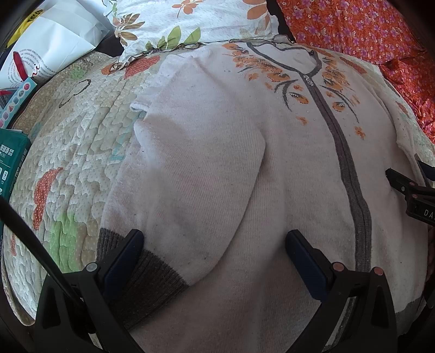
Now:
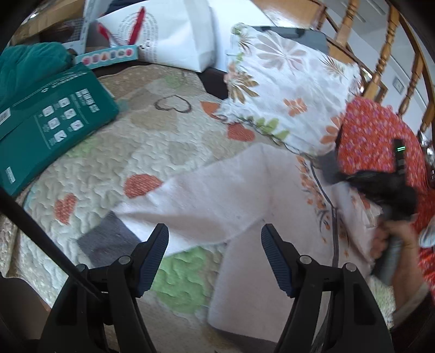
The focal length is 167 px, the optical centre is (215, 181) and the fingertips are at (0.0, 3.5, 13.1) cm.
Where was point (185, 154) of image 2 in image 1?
[76, 126]
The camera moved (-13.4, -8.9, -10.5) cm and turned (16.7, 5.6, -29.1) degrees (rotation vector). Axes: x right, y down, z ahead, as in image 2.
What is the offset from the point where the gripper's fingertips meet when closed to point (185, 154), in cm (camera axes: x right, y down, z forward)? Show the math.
Same point in image 1: (76, 126)
Lens distortion: too large to triangulate
Estimated depth ~ 31.3 cm
Right of the camera ~ -5.6 cm
Down from the camera ~ -5.3 cm
From the fingertips = (right, down, depth) - fingertips = (-5.6, -5.3, 31.3) - (0.0, 3.5, 13.1) = (-5.6, -8.8, 18.2) cm
If I closed now, would that point be between the fingertips? no
